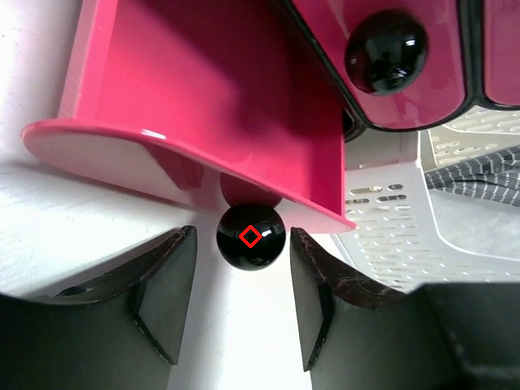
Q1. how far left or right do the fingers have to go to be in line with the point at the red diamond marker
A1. 0.004 m right

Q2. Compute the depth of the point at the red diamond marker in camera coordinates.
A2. 0.129 m

